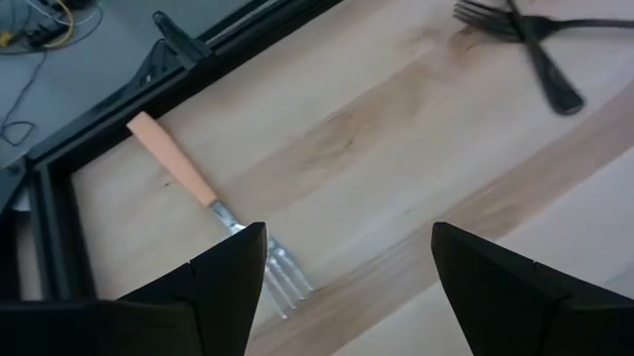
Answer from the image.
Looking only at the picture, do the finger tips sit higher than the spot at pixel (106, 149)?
No.
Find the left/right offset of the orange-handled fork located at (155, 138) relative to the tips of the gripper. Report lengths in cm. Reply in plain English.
Just about 14.0 centimetres to the left.
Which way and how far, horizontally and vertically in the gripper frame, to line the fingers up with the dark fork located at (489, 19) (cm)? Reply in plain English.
Move the gripper 11.3 centimetres to the right and 8.7 centimetres up.
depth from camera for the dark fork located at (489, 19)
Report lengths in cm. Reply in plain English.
23.2 centimetres from the camera.
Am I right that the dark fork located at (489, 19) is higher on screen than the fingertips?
Yes.
